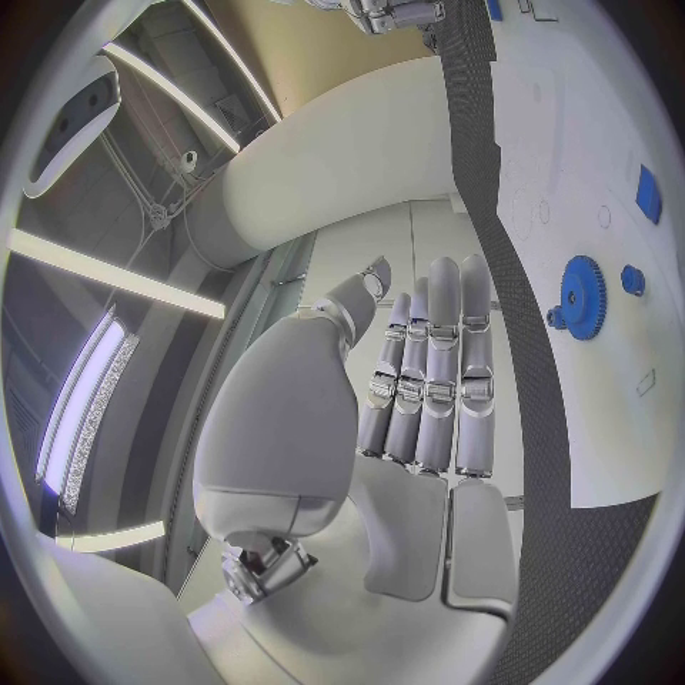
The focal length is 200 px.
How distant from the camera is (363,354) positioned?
1022mm

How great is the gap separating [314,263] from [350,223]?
1.447 ft

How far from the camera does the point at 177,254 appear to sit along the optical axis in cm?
149.5

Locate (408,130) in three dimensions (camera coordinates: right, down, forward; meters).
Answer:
(0.340, -0.922, 0.779)

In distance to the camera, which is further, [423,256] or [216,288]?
[216,288]

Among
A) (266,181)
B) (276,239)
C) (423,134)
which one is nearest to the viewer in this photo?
(423,134)

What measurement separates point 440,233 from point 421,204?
34.7 cm

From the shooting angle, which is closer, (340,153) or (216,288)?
(340,153)

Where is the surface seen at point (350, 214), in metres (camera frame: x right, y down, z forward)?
(0.034, -0.767, 1.325)

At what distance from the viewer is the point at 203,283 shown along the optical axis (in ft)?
5.468

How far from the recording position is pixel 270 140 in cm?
101.2

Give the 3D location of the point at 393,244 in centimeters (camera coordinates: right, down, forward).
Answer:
(33.8, -56.7, 129.7)

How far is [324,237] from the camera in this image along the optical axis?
1609 millimetres

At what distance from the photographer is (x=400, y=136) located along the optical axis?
2.676 ft

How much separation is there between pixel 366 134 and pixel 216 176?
1.409 metres

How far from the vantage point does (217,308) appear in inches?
49.05

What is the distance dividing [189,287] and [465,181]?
217.9 cm

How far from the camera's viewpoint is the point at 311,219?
1.361m

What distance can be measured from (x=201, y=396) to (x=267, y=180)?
1.453 meters

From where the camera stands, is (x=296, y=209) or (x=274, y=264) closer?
(x=296, y=209)

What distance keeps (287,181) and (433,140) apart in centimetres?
94.7

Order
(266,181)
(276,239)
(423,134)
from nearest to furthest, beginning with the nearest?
(423,134) → (266,181) → (276,239)

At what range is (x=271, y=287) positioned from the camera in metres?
2.061
